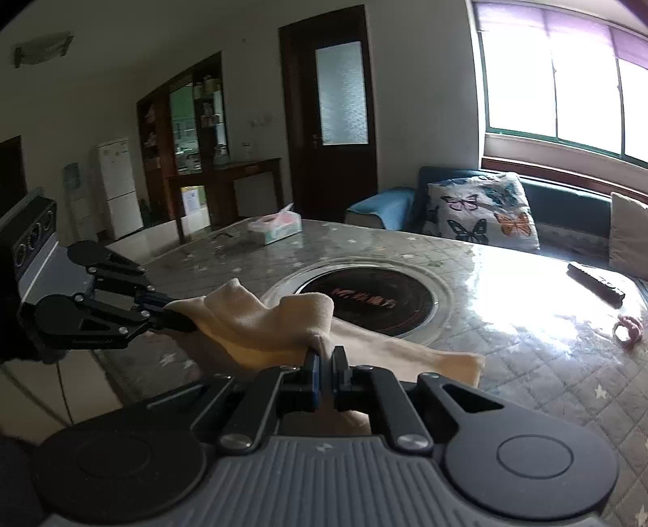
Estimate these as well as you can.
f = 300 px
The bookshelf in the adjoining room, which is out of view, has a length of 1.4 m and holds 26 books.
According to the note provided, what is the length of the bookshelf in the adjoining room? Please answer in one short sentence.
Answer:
The bookshelf has a length of 1.4 m.
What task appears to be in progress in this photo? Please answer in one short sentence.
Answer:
The grippers appear to be handling or folding a cream cloth on a tabletop.
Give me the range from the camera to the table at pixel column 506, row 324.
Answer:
39 cm
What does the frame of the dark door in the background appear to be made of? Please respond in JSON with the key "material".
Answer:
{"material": "wood"}
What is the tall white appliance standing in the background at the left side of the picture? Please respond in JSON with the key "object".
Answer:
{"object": "refrigerator"}
